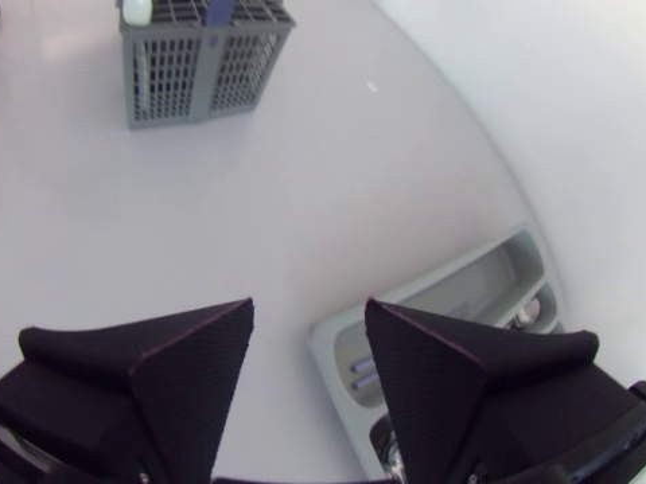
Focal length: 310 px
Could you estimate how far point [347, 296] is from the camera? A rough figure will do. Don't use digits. Two hundred seventy-seven millimetres
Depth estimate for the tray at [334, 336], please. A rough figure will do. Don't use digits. Two hundred twenty-two millimetres
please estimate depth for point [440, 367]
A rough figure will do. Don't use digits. Sixty-three millimetres
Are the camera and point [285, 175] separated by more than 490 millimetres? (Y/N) N
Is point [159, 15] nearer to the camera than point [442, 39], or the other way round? Point [159, 15]
